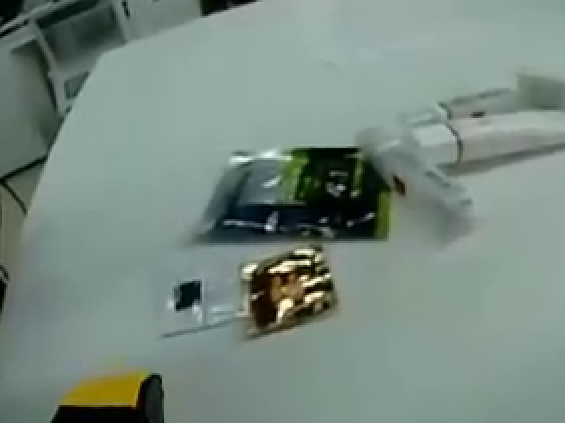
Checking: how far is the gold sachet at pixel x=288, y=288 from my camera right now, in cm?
28.5 centimetres.
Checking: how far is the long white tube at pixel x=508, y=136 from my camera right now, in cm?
32.4 centimetres.
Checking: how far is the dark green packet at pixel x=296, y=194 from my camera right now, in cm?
35.8 centimetres.
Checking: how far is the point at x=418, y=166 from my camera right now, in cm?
30.8 centimetres.
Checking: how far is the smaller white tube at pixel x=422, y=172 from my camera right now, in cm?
30.1 centimetres.
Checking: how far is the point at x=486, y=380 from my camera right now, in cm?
19.9 centimetres.
